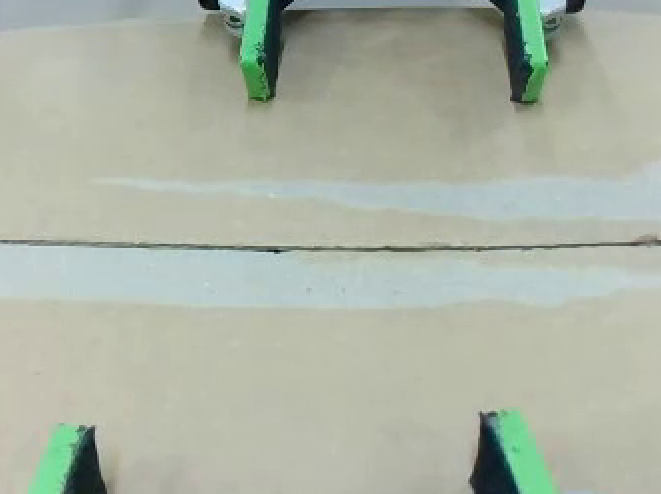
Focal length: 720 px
Q1. Tell me: point <318, 66> or point <259, 187>, which is nearer the camera?
A) point <318, 66>
B) point <259, 187>
A1. B

Q2. By how much does the camera's distance to point <644, 139> exceed its distance to point <322, 272>?
A) 26 mm
B) 38 mm
A2. B

Q3. camera to point <590, 282> distance pls
A) 308 mm
B) 60 mm
C) 179 mm
D) 104 mm
A3. C

Q4. Tell me how far into the scene point <475, 328> sits, measured from the camera.
A) 171 mm
B) 85 mm
A4. A

Q5. Say the depth of point <574, 274>.
A) 303 mm
B) 108 mm
C) 64 mm
D) 181 mm
A5. D

Q6. need distance point <590, 282> to point <644, 139>
A) 35 mm
B) 71 mm
C) 146 mm
A6. B

